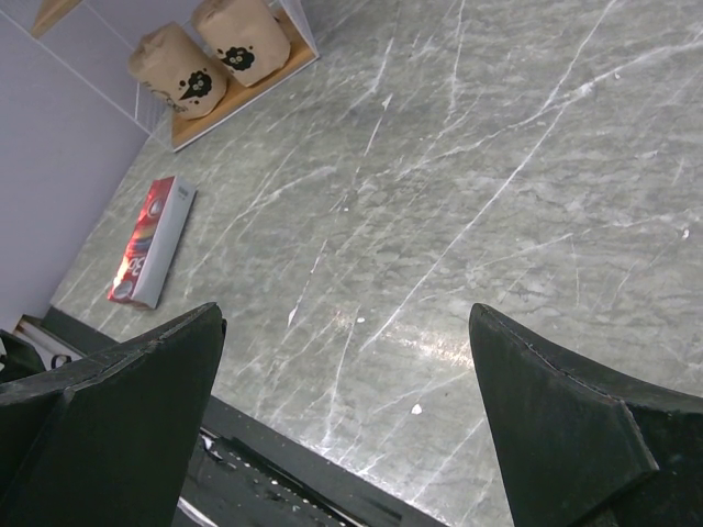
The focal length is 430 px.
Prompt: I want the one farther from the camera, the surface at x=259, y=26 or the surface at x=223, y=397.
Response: surface at x=259, y=26

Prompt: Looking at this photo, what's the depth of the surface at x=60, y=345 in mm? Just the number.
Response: 661

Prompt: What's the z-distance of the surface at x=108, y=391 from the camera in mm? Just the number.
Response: 83

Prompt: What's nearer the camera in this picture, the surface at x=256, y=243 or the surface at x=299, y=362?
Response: surface at x=299, y=362

